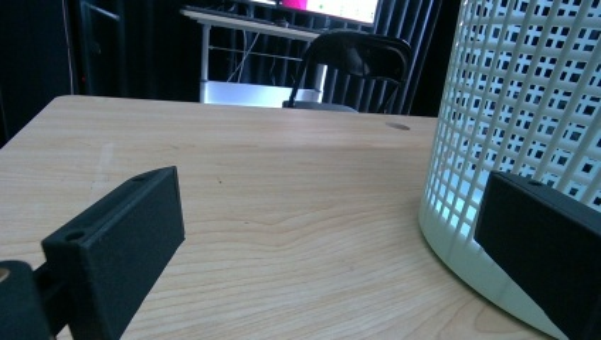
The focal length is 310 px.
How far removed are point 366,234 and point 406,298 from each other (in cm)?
6.3

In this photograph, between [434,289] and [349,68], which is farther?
[349,68]

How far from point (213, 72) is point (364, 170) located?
1786 mm

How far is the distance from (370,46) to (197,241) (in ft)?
3.502

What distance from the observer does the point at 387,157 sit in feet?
1.356

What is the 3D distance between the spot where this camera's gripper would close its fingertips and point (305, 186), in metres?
0.186

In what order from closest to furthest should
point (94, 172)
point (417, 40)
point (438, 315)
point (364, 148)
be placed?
point (438, 315), point (94, 172), point (364, 148), point (417, 40)

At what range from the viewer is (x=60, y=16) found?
110.2cm

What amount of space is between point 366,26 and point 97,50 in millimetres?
1403

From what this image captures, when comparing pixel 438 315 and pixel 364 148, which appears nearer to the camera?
pixel 438 315

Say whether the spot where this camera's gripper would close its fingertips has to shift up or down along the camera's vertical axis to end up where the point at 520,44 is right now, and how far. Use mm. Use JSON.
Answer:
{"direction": "up", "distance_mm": 70}

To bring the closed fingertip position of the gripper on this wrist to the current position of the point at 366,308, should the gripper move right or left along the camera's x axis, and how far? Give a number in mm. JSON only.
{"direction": "right", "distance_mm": 28}

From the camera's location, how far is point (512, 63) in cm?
15.6

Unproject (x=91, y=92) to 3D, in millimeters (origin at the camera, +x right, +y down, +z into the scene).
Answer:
(-909, -338, 1326)

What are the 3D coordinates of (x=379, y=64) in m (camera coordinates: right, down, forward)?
(0.297, -0.400, 1.159)

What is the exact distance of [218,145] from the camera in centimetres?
36.1

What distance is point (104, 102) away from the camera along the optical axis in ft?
1.457

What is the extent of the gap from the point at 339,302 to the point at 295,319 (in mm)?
29

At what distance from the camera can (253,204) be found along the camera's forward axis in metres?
0.254

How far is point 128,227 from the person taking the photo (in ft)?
0.215

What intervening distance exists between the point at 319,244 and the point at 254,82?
6.321ft

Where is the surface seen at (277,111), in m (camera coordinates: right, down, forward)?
(-0.042, -0.105, 0.548)

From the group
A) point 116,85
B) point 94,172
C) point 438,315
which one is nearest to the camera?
point 438,315

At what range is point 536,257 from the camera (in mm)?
75

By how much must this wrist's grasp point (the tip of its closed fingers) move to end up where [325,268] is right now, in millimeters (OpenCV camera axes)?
(6, 56, 84)

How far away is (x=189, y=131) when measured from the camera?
1.274 ft

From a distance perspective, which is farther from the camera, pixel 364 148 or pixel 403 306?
pixel 364 148
